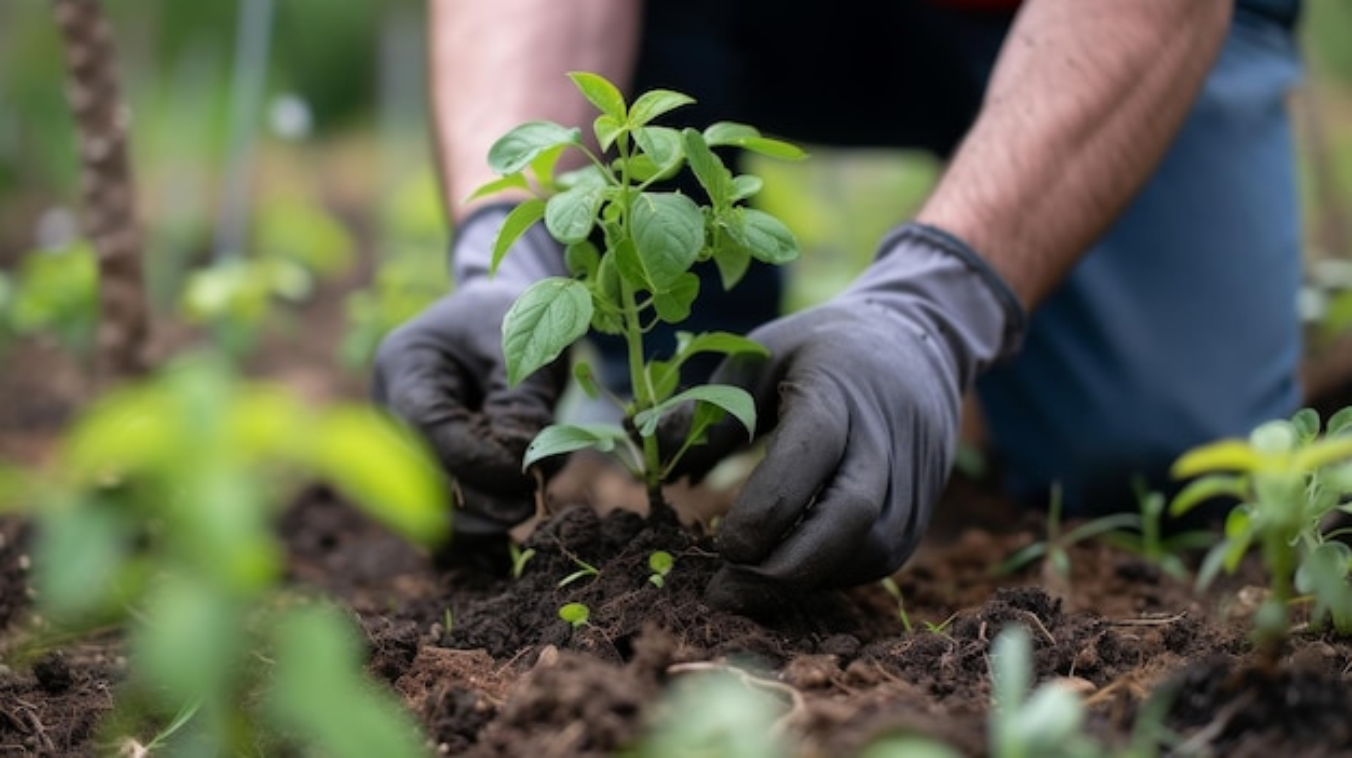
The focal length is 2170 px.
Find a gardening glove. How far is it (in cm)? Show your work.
Pixel: (858, 417)
Edges: (741, 607), (966, 245)
Size in the image = sqrt((966 - 741)^2 + (607 - 245)^2) = 426 px
Real size ≈ 18.4 cm
Distance = focal length * real size / size in the image = 2170 * 18.4 / 426 = 93.7 cm
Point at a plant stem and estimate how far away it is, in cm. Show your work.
Pixel: (644, 404)
Edges: (625, 283), (661, 521)
Size in the image = sqrt((661 - 625)^2 + (521 - 283)^2) = 241 px
Real size ≈ 10.2 cm
Distance = focal length * real size / size in the image = 2170 * 10.2 / 241 = 91.8 cm
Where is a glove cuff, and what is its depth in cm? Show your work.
Pixel: (947, 294)
Edges: (882, 242), (1018, 348)
Size in the image = sqrt((1018 - 882)^2 + (348 - 242)^2) = 172 px
Real size ≈ 8.2 cm
Distance = focal length * real size / size in the image = 2170 * 8.2 / 172 = 103.5 cm
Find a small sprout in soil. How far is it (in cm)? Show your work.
Pixel: (633, 266)
Edges: (612, 85), (655, 517)
Size in the image = sqrt((655 - 612)^2 + (517 - 85)^2) = 434 px
Real size ≈ 17.2 cm
Distance = focal length * real size / size in the image = 2170 * 17.2 / 434 = 86.0 cm
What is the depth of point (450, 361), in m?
1.02
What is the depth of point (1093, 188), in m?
1.08
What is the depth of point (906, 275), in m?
1.02
